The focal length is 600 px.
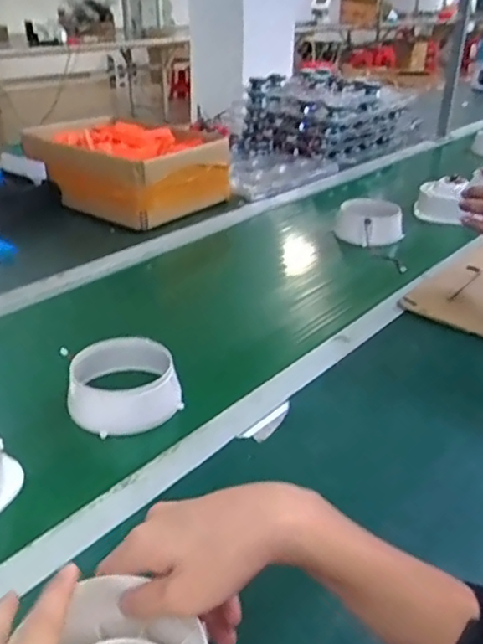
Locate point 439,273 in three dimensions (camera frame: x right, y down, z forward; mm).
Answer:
(327, -78, 996)

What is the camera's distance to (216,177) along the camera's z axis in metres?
1.23

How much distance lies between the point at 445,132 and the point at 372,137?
28.3 centimetres

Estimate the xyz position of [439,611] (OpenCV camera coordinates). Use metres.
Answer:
(0.108, 0.158, 0.316)

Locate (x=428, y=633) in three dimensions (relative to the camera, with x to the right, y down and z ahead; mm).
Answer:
(102, 170, 314)

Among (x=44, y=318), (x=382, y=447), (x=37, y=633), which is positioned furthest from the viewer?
(x=44, y=318)

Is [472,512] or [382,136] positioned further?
[382,136]

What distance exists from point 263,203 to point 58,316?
1.616ft

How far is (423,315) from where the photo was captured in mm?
860

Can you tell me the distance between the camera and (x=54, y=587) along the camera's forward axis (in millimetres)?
305

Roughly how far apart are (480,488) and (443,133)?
1.54 m

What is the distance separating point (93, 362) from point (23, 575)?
26.3 centimetres

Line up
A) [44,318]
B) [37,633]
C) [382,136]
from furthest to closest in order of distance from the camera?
1. [382,136]
2. [44,318]
3. [37,633]

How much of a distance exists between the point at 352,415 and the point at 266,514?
1.097 feet

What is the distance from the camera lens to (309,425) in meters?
0.64

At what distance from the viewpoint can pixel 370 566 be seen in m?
0.32

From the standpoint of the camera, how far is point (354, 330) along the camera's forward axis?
815 millimetres

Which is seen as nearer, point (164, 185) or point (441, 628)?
point (441, 628)

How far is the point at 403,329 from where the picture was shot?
0.81 meters

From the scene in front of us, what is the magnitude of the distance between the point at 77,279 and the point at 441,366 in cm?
57.5

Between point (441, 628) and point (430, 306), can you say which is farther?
point (430, 306)

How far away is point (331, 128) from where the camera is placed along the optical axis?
1.54 meters

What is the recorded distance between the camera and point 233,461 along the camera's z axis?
0.60m
